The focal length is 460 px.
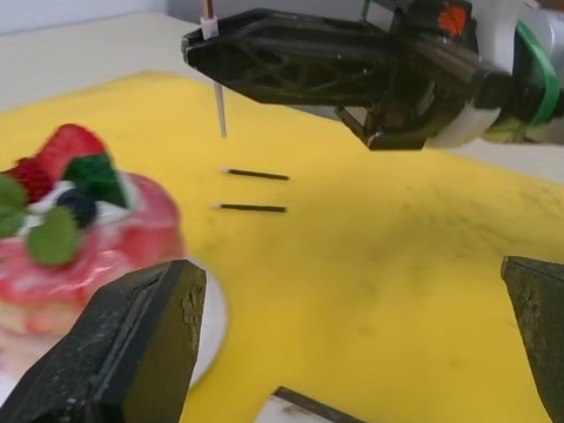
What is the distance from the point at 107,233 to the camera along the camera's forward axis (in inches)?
6.88

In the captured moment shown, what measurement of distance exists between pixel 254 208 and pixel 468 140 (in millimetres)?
165

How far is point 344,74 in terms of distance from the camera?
0.169 meters

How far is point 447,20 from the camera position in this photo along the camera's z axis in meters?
0.166

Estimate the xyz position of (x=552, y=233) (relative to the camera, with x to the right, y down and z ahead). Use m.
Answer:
(0.201, 0.016, 0.330)

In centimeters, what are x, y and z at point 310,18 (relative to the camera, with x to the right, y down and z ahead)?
(1.0, -6.8, 16.7)

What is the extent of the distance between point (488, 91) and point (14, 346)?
0.189m

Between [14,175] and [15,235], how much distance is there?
0.077 ft

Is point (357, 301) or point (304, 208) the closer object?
point (357, 301)

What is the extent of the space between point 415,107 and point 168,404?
0.487 feet

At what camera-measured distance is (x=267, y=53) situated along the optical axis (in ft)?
0.524

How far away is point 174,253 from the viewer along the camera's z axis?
0.200 m

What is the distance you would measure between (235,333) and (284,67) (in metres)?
0.131

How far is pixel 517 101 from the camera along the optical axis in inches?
7.21

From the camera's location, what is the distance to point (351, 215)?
0.327 metres

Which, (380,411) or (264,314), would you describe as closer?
(380,411)

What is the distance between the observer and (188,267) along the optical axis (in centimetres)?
9.0

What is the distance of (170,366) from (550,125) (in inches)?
7.97

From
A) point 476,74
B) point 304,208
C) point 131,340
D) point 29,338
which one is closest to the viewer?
point 131,340

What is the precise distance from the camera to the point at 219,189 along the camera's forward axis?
0.341 metres

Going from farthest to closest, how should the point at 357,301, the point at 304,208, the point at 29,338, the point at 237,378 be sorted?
the point at 304,208 > the point at 357,301 > the point at 237,378 > the point at 29,338

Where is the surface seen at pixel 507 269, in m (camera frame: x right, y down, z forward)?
(0.049, 0.013, 0.097)

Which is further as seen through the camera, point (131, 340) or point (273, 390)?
point (273, 390)
